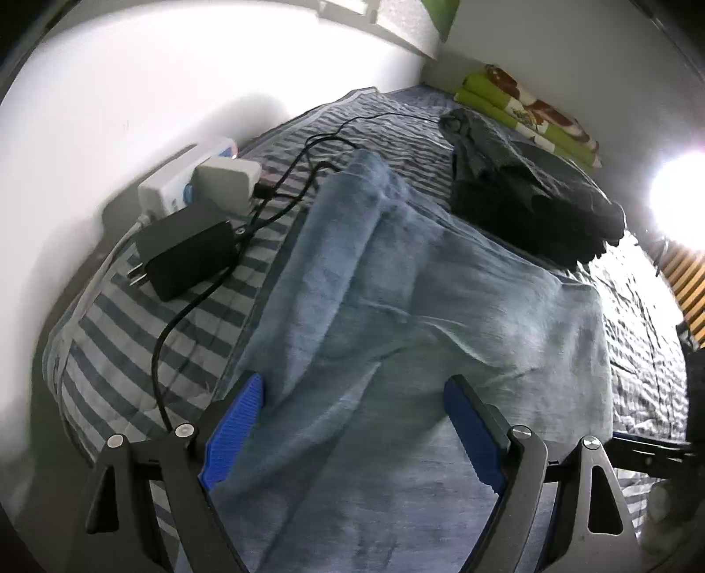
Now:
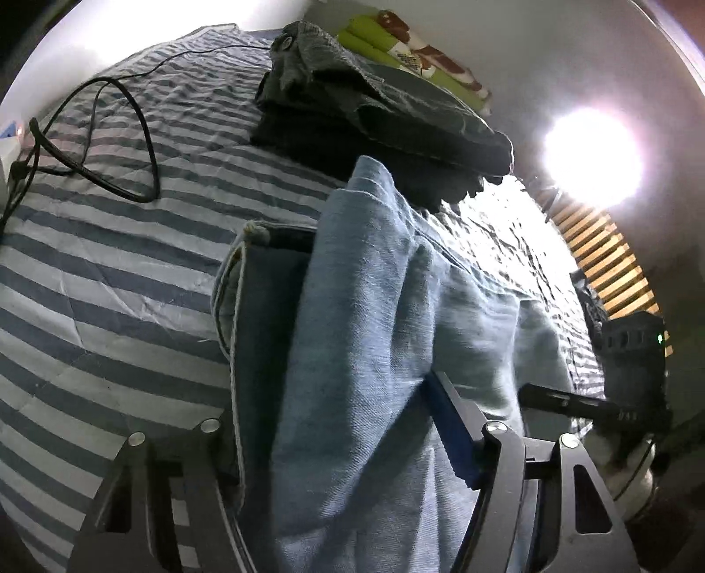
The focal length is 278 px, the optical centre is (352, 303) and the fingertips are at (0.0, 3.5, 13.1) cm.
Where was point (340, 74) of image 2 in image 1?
[516, 168]
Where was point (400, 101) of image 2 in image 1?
[551, 186]
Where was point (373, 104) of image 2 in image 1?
[539, 192]
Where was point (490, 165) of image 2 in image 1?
[610, 232]
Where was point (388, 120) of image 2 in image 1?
[547, 203]
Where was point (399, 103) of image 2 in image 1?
[551, 189]
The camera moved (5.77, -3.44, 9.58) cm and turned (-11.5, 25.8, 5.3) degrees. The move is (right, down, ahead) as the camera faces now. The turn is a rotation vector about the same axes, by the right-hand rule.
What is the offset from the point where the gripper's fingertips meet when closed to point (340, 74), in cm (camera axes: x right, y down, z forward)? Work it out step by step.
Same point in image 1: (516, 168)
Lens distortion: too large to triangulate
Estimated depth ≈ 15.7 cm
Right of the camera ≈ -0.9 cm
Down from the camera ≈ -17.6 cm
Offset = (right, down, depth) - fingertips = (-0.9, -17.6, 15.7) - (0.0, 3.5, 13.1) = (-0.9, -21.1, 2.6) cm
Between the fingers? no
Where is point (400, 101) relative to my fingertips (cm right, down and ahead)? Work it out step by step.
Same point in image 1: (551, 186)
Lens distortion: too large to triangulate
Estimated depth ≈ 19.4 cm
Right of the camera ≈ 4.3 cm
Down from the camera ≈ -18.0 cm
Offset = (right, down, depth) - fingertips = (4.3, -18.0, 19.4) - (0.0, 3.5, 13.1) = (4.3, -21.5, 6.3) cm
Between the fingers? no
